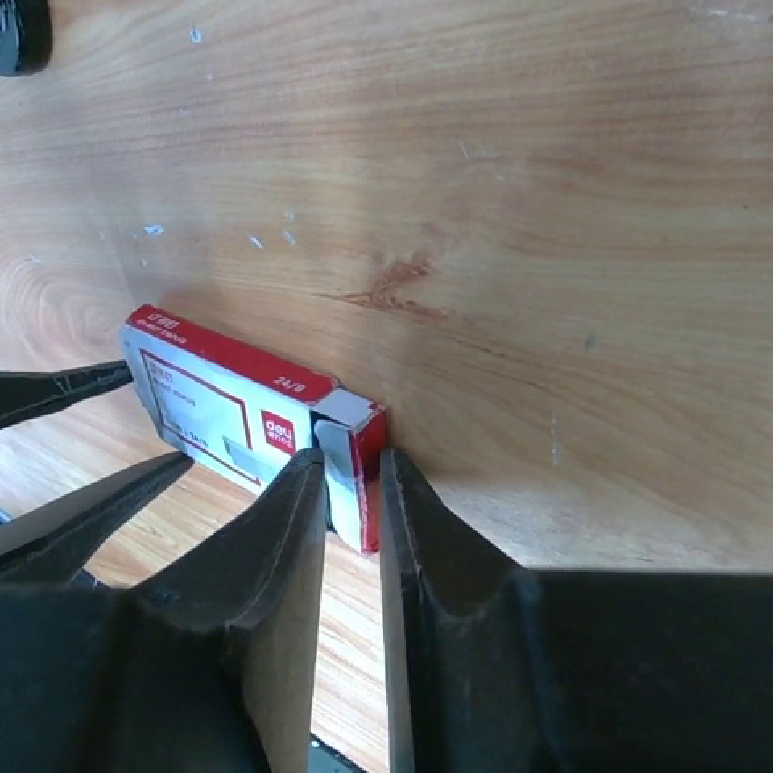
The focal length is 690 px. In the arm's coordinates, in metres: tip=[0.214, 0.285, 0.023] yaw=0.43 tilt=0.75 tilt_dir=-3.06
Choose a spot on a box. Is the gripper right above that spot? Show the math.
Box: pixel (240, 406)
Going straight down, the gripper lands at: (359, 438)
Error right in the picture ≈ -0.026 m
Error up in the picture ≈ 0.003 m
Picture right, in the arm's axes = (cos(yaw), sin(yaw)) = (cos(0.43), sin(0.43)) = (0.909, 0.417)
Picture up, in the arm's axes = (-sin(yaw), cos(yaw)) = (-0.417, 0.909)
Move = error right × picture right + error up × picture up = -0.026 × (0.909, 0.417) + 0.003 × (-0.417, 0.909) = (-0.025, -0.008) m
Goal = tip + move = (0.214, 0.285) + (-0.025, -0.008) = (0.189, 0.277) m
Distance to move = √((-0.025)² + (-0.008)²) = 0.026 m
Lined up (within 0.02 m)? 0.026 ≥ 0.02, so no
